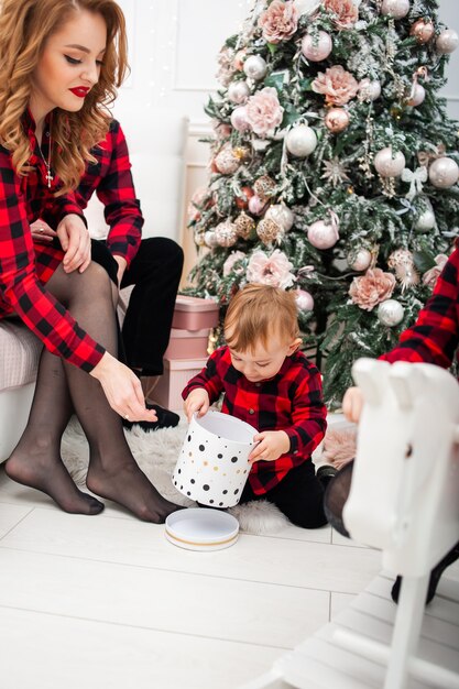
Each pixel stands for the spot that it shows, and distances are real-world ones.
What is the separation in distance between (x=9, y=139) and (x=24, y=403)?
621 mm

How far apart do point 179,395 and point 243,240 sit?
0.60 metres

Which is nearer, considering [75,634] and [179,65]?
[75,634]

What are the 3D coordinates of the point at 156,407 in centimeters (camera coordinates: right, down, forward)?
(-22, 19, 208)

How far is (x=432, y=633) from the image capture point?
104 centimetres

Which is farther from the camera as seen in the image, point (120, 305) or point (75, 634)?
point (120, 305)

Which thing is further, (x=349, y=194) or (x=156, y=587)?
(x=349, y=194)

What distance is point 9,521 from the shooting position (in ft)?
4.73

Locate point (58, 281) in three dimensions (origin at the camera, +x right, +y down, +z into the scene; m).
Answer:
(-0.38, -0.14, 1.55)

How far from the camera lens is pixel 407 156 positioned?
221 cm

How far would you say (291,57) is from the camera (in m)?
2.25

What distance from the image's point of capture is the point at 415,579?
743 millimetres

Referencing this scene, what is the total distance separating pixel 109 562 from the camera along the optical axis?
130 centimetres

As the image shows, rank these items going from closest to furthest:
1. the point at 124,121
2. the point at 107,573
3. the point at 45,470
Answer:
the point at 107,573 → the point at 45,470 → the point at 124,121

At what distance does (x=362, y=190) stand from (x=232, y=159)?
0.46 metres

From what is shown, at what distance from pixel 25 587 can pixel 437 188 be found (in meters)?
1.80

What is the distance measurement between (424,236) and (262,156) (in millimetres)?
606

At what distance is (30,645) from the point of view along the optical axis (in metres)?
1.03

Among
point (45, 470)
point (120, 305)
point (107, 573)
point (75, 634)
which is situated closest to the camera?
point (75, 634)

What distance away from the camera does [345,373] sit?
7.47ft

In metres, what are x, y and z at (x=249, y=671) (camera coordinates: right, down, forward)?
(0.03, 0.47, 1.00)

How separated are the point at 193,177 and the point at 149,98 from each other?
42 centimetres

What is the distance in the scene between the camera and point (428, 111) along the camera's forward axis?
7.57 ft
